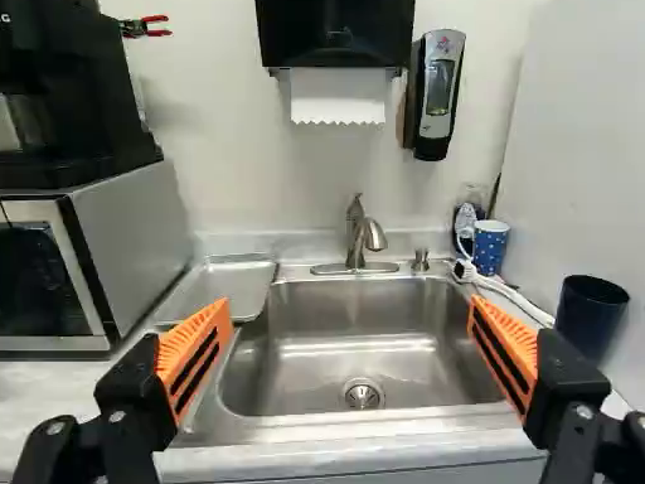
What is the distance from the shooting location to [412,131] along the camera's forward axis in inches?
30.05

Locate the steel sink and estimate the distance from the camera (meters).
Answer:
(363,343), 0.877 meters

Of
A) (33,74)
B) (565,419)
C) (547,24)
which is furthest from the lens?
(547,24)

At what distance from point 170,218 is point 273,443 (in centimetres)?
61.4

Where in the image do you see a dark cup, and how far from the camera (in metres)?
[590,313], 0.437 metres

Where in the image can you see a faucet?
(363, 233)

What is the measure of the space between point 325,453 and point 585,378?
1.382ft

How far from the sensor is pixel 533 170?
2.202ft

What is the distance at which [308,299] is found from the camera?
2.840 ft

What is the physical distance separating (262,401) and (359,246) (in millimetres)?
448

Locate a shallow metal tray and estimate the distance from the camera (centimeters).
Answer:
(222, 288), 82.2 centimeters

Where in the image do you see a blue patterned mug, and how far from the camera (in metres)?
(489, 246), 0.769 metres

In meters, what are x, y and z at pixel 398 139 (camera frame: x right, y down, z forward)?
(0.220, -0.295, 0.841)

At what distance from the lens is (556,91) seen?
0.585 metres

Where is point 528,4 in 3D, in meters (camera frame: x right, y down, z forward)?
(0.515, -0.595, 0.686)

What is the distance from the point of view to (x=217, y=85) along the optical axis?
0.798 metres

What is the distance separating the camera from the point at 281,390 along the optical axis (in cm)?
77.6

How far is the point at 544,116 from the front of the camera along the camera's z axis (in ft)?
2.055

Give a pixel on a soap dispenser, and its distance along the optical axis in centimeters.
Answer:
[437,93], 70.1 centimeters

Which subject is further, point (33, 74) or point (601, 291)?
point (33, 74)

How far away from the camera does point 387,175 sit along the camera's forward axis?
88.4cm

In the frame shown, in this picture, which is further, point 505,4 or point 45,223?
point 505,4

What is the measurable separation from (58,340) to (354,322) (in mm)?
651
